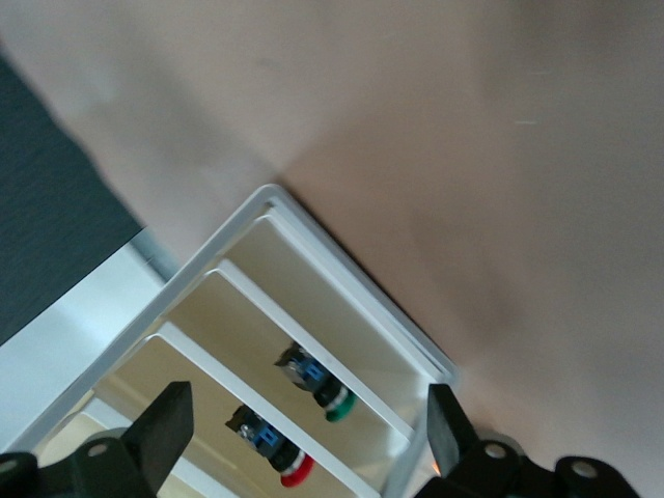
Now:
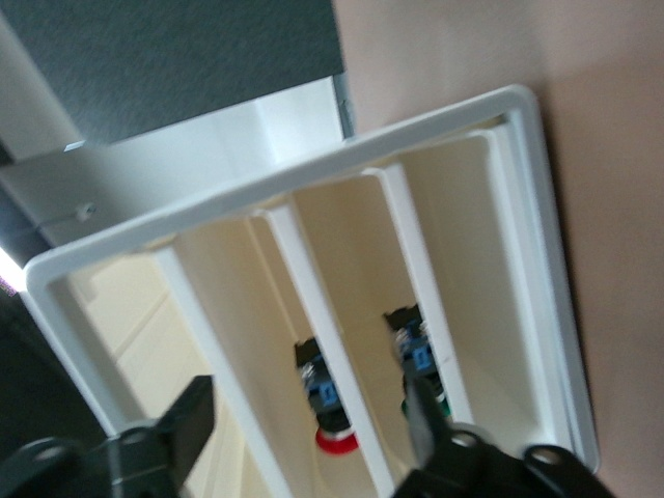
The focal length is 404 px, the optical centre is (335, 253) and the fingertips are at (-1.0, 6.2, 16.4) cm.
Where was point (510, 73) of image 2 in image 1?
[258, 179]
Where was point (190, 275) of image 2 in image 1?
[119, 411]
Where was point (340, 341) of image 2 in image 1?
[256, 392]
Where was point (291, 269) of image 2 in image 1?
[193, 362]
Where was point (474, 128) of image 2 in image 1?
[256, 216]
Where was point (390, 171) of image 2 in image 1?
[222, 265]
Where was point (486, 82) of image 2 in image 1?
[248, 190]
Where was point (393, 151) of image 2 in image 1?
[217, 253]
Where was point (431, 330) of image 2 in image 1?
[307, 348]
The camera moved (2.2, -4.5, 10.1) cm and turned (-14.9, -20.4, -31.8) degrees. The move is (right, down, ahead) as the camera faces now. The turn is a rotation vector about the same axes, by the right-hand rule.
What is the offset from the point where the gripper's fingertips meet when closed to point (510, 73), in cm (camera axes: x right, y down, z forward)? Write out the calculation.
In image 1: (258, 179)
Lens distortion: small, but the parallax is too slight for a reliable depth
Depth ≈ 24.7 cm
Right of the camera ≈ 10.9 cm
Down from the camera ≈ -11.2 cm
From the fingertips = (right, down, depth) - fingertips = (10.9, -11.2, 24.7) - (-1.0, 6.2, 16.4) = (11.9, -17.4, 8.3) cm
Would closing now pinch that exact spot? no
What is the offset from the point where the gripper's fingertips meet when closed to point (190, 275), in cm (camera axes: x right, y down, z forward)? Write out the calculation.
In image 1: (119, 411)
Lens distortion: small
With the camera's turn undone = (119, 411) rotated by (14.9, 20.4, 31.8) degrees = (263, 212)
Parallax in x = 263 - 190 = 73 px
Pixels from centre = 263 - 335 = -72 px
Depth = (focal length · move right - pixels from centre · move ahead) / parallax = (404 · 2.2 - (-72) · 10.1) / 73 = (888.8 - (-727.2)) / 73 = 1616 / 73 = 22.1 cm
Right of the camera = (x - centre x) · depth / focal length = (190 - 335) · 22.1 / 404 = -7.9 cm
Down from the camera = (y - centre y) · depth / focal length = (275 - 253) · 22.1 / 404 = 1.2 cm
From the fingertips = (right, down, depth) - fingertips = (-7.9, 1.2, 22.1) - (-1.0, 6.2, 16.4) = (-6.9, -5.0, 5.7) cm
Would closing now pinch that exact spot? no
